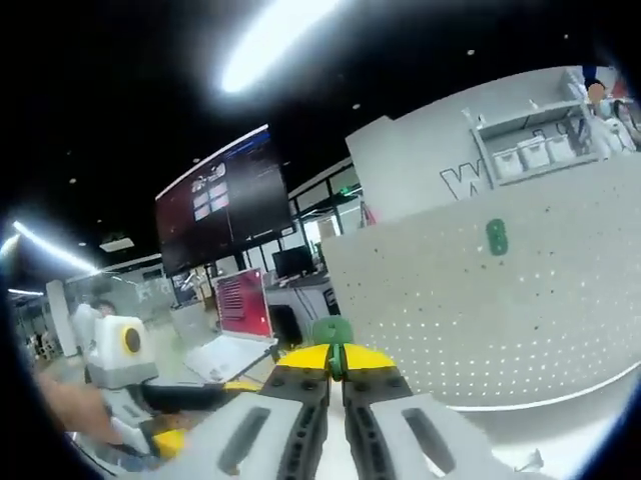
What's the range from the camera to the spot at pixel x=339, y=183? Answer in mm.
3956mm

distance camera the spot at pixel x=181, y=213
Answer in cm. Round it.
62cm

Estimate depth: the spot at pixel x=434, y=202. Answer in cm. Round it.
240cm

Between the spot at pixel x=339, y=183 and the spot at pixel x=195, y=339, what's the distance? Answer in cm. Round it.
424cm

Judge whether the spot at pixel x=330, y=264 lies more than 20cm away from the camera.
yes

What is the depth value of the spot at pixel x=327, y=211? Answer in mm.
4340mm

